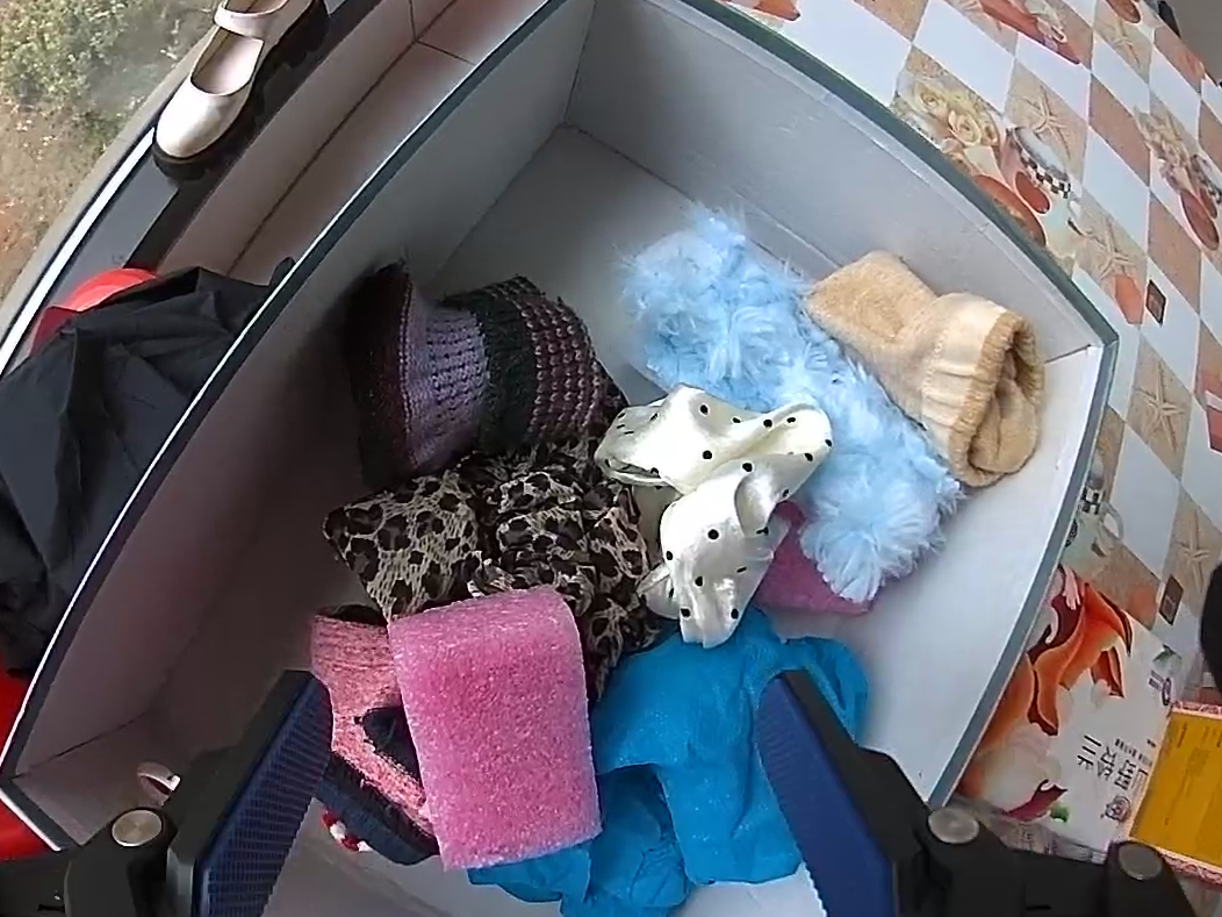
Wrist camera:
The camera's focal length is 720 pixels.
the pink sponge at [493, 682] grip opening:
4.1 centimetres
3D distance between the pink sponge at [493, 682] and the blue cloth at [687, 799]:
6.7 centimetres
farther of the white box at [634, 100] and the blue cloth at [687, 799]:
the white box
